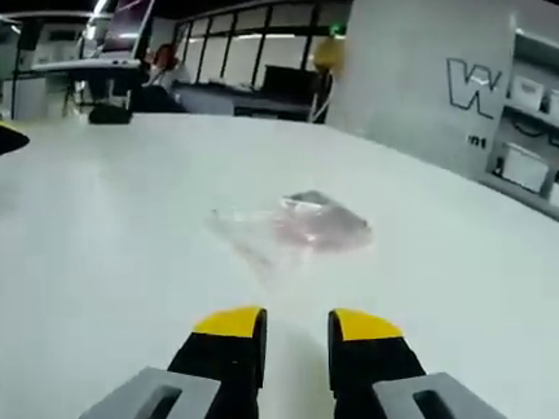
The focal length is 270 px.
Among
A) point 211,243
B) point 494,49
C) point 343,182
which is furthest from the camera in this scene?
point 494,49

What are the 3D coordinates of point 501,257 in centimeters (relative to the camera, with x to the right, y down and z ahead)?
(27.6, 6.9, 25.7)

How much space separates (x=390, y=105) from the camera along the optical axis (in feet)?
7.915

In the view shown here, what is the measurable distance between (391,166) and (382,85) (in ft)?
7.336

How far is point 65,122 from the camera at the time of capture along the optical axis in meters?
0.430

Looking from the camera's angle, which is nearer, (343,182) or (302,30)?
(343,182)

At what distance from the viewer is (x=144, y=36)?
464 mm

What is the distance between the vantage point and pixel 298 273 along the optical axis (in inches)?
7.34

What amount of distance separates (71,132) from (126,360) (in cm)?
45.9

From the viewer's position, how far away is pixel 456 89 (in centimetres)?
196.8

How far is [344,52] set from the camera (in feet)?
7.832

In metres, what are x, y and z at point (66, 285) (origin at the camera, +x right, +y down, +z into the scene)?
(-0.123, 0.047, 0.119)

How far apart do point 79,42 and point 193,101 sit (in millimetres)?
3733

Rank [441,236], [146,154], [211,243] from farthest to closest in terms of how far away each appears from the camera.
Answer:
[146,154] → [441,236] → [211,243]

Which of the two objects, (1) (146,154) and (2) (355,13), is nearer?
(1) (146,154)

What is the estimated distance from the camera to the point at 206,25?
4322 mm

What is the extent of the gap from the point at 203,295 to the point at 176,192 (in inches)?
5.66

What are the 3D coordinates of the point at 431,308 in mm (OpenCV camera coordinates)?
(108, 74, 167)

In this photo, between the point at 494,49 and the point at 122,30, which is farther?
the point at 494,49

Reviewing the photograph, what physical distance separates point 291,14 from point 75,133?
429.3cm

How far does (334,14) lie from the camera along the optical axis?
309.1 centimetres

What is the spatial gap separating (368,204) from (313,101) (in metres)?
2.617

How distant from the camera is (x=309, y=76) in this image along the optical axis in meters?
2.774
